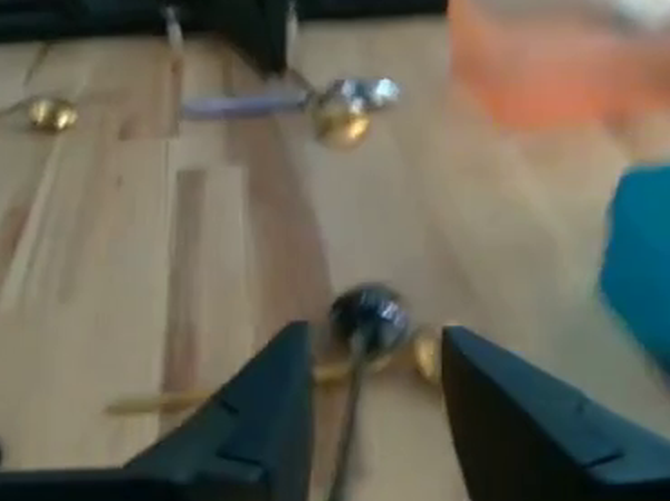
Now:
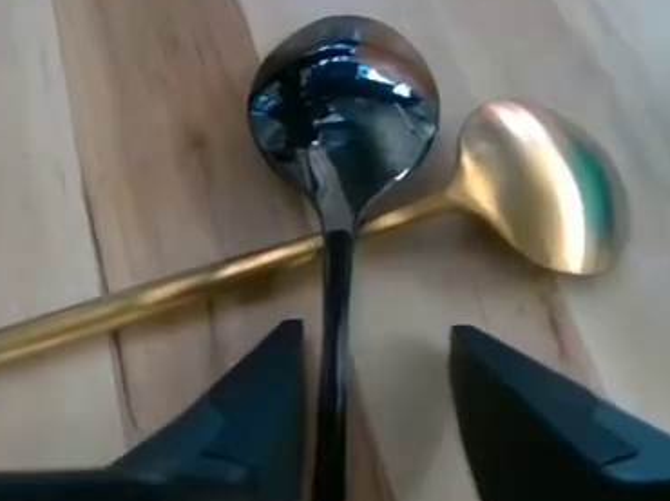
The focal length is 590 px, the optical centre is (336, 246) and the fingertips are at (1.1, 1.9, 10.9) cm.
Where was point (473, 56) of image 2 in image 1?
[428, 304]
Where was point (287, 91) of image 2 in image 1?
[345, 309]
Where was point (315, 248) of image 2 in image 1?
[350, 372]
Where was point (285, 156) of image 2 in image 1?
[345, 335]
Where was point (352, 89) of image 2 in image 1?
[375, 312]
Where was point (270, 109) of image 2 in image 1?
[339, 314]
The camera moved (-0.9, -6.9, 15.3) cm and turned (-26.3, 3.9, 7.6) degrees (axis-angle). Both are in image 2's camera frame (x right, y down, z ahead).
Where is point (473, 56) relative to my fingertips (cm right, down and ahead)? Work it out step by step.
In image 1: (428, 304)
Lens distortion: small
With the camera's turn undone = (428, 304) rotated by (26.3, -3.9, -7.6) degrees = (380, 13)
Shift in x = 380 - 473 = -93 px
Pixels from centre = 380 - 336 = 44 px
Depth = (focal length × move right - pixels from centre × move ahead) / shift = (590 × (-0.9) - 44 × 15.3) / (-93) = (-531 - 673.2) / (-93) = -1204.2 / (-93) = 12.9 cm
Right of the camera = (x - centre x) × depth / focal length = (473 - 336) × 12.9 / 590 = 3.0 cm
Down from the camera = (y - centre y) × depth / focal length = (56 - 246) × 12.9 / 590 = -4.2 cm
Offset = (right, down, depth) - fingertips = (3.0, -4.2, 12.9) - (1.1, 1.9, 10.9) = (1.9, -6.1, 2.0) cm
Between the fingers? no
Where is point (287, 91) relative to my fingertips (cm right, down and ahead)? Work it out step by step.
In image 1: (345, 309)
Lens distortion: small
With the camera's turn undone = (345, 309) rotated by (26.3, -3.9, -7.6) degrees = (293, 30)
Shift in y = 30 - 91 = -61 px
Pixels from centre = 30 - 246 = -216 px
Depth = (focal length × move down - pixels from centre × move ahead) / shift = (590 × (-6.9) - (-216) × 15.3) / (-61) = (-4071 - (-3304.8)) / (-61) = -766.2 / (-61) = 12.6 cm
Right of the camera = (x - centre x) × depth / focal length = (287 - 336) × 12.6 / 590 = -1.0 cm
Down from the camera = (y - centre y) × depth / focal length = (91 - 246) × 12.6 / 590 = -3.3 cm
Offset = (right, down, depth) - fingertips = (-1.0, -3.3, 12.6) - (1.1, 1.9, 10.9) = (-2.1, -5.2, 1.7) cm
Between the fingers? no
